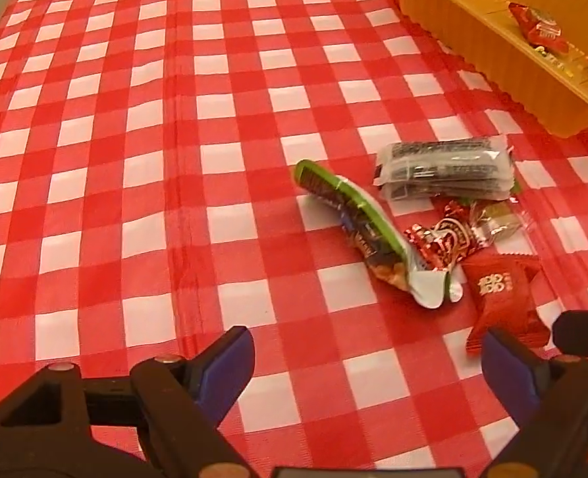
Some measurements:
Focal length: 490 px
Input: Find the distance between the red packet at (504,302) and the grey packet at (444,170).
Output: 9.3 centimeters.
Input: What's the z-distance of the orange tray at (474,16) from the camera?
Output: 34.1 centimeters.
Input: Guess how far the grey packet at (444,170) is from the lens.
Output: 28.9 centimeters.
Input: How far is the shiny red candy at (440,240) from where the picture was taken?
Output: 27.1 centimeters.
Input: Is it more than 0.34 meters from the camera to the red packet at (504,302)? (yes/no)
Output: No.
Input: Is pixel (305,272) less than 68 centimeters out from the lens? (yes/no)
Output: Yes.
